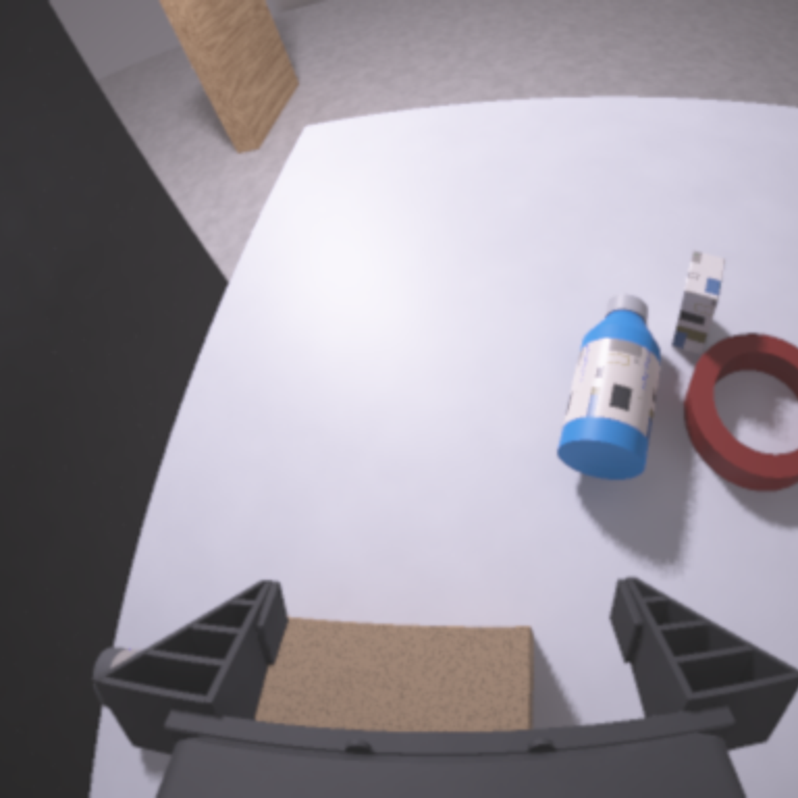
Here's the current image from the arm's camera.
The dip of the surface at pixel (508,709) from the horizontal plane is 0 degrees.
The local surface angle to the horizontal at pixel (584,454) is 90 degrees.
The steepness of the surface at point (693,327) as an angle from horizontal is 90 degrees.
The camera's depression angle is 56 degrees.
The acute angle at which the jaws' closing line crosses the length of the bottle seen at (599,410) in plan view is 72 degrees.
